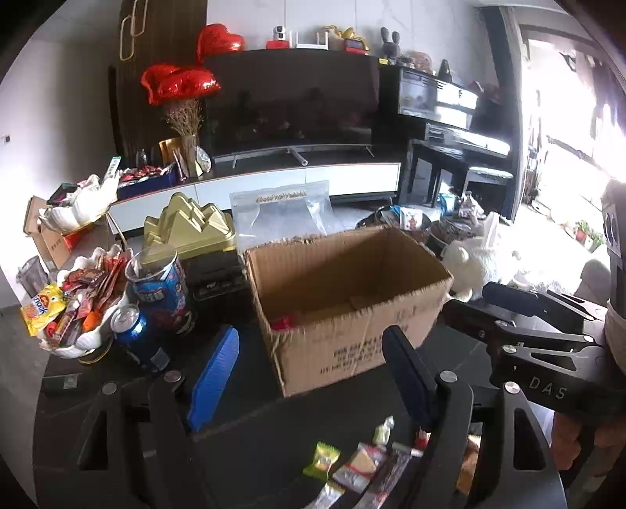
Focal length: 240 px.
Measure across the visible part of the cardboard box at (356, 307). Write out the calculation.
True size ~ 20.5 cm
Edge pixels: (335, 233), (374, 369)
Size in pixels = sqrt((374 - 335)**2 + (369 - 233)**2) = 141 px
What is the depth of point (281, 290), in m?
0.364
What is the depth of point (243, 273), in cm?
40.5
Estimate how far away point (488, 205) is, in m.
1.847
